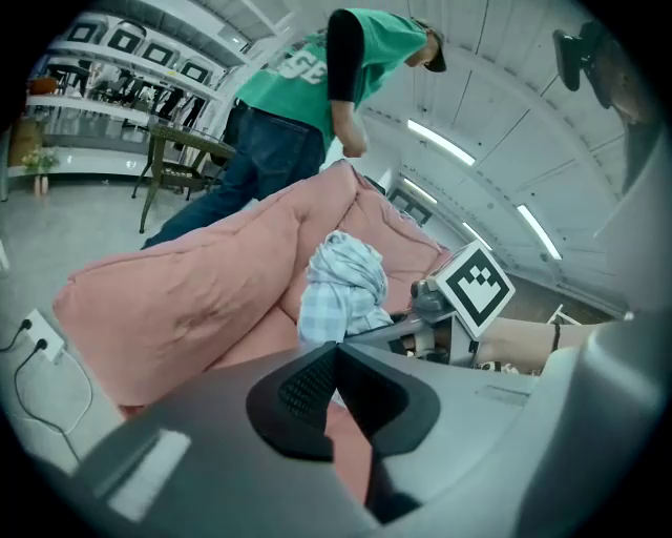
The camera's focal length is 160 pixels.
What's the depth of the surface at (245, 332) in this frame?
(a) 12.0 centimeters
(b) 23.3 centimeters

b

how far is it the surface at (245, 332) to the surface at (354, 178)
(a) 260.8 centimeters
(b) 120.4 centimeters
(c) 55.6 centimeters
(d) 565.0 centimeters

c

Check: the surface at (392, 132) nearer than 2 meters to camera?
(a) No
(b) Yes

a

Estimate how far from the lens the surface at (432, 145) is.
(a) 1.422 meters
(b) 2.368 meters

b

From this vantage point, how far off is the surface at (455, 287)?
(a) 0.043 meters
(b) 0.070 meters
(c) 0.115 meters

c

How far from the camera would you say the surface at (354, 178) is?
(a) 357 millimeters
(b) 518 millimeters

b

